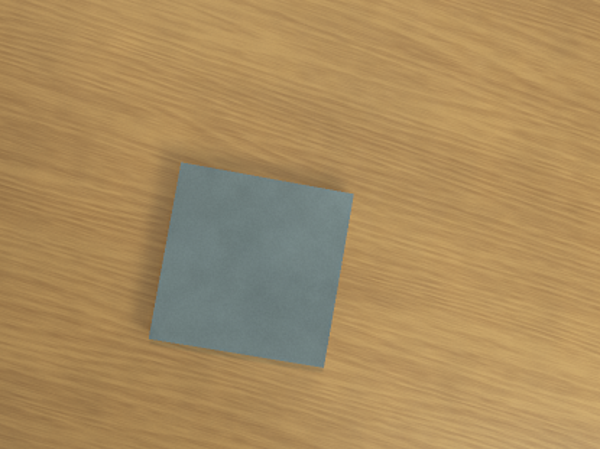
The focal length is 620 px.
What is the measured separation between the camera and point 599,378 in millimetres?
308

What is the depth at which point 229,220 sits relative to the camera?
0.888 feet

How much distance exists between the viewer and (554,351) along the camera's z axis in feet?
1.00

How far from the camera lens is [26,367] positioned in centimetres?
26.3

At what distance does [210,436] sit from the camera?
0.28m

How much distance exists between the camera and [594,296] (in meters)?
0.31

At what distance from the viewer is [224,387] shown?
0.28m

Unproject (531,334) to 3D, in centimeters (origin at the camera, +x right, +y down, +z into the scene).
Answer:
(10.6, 5.0, 30.1)

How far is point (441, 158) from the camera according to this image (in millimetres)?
291

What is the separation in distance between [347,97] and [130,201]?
109 mm

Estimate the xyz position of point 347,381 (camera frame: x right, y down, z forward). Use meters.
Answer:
(0.021, 0.071, 0.288)
